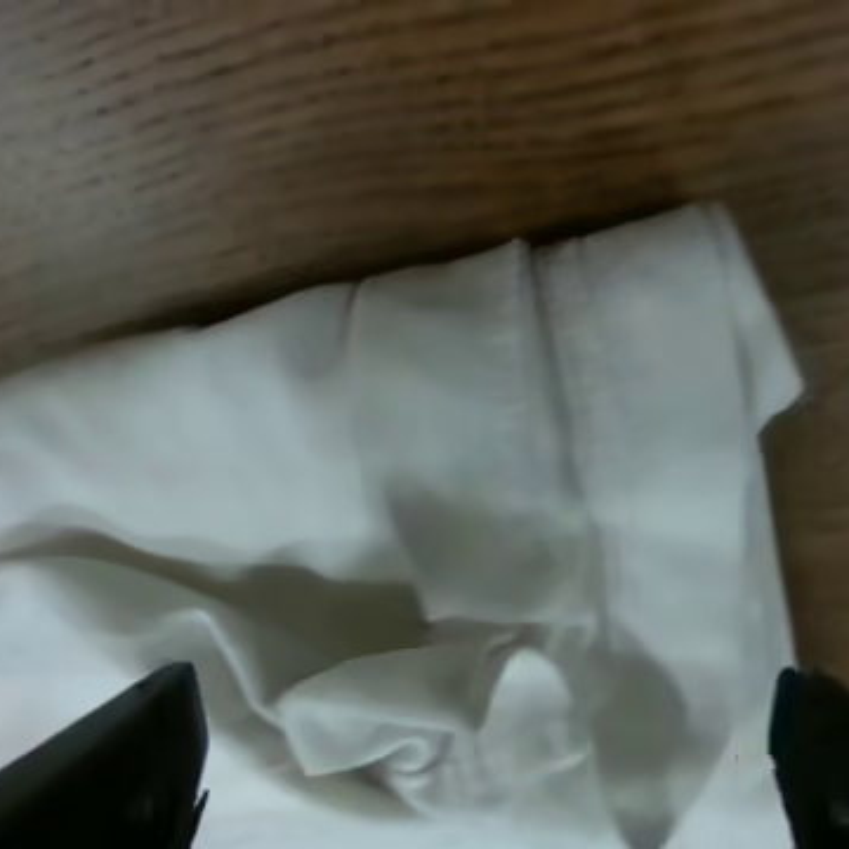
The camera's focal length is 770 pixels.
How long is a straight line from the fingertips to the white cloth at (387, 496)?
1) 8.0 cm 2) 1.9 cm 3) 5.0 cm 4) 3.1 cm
3)
